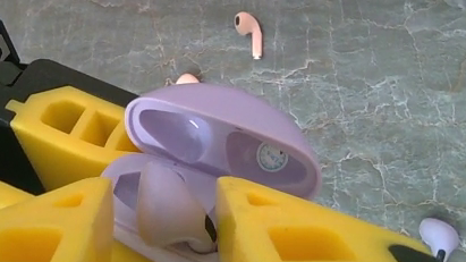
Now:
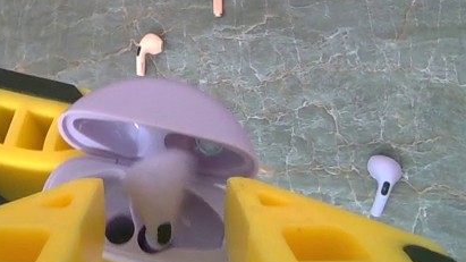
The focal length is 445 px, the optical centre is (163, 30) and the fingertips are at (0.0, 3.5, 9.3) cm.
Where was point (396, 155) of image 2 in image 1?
[452, 220]
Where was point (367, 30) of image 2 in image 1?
[418, 79]
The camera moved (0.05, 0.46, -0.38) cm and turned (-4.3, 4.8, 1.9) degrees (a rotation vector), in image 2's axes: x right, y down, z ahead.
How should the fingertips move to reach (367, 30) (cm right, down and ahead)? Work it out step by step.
Same point in image 1: (418, 79)
Lens distortion: small
Corrected for the turn = (418, 79) rotated by (4.3, -4.8, -1.9) degrees = (370, 37)
Parallax in y = 37 - 30 = 7 px, too small to triangulate
Depth by eye ≈ 25.5 cm
Right of the camera = (x - centre x) × depth / focal length = (367 - 163) × 25.5 / 445 = 11.7 cm
Down from the camera = (y - centre y) × depth / focal length = (30 - 30) × 25.5 / 445 = 0.0 cm
Offset = (right, down, depth) - fingertips = (11.7, 0.0, 25.5) - (0.0, 3.5, 9.3) = (11.7, -3.5, 16.2) cm
Would the fingertips close on that exact spot? no
